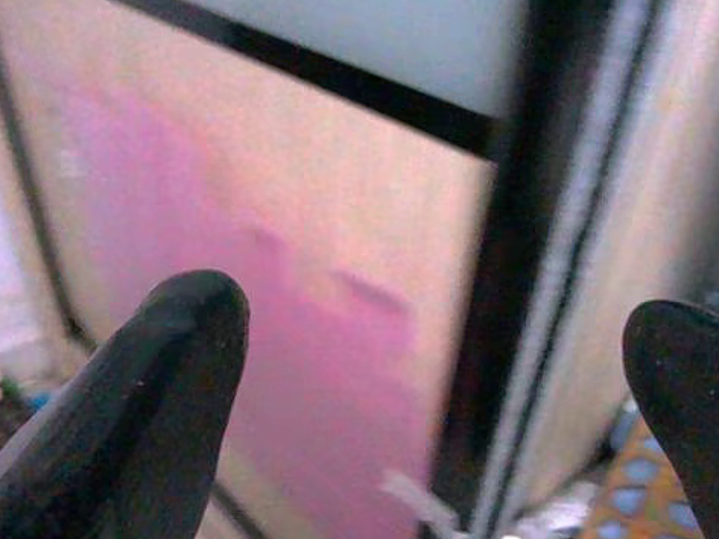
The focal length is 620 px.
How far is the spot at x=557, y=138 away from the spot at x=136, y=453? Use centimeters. About 23.2 centimeters.
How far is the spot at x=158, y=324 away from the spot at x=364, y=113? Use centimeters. About 25.4 centimeters.
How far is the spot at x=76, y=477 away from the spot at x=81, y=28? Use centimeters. About 55.4 centimeters.
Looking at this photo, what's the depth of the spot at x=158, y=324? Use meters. About 0.077 meters.
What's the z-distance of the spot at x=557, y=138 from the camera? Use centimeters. About 25.5 centimeters.
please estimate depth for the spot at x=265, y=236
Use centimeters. About 42.8 centimeters.
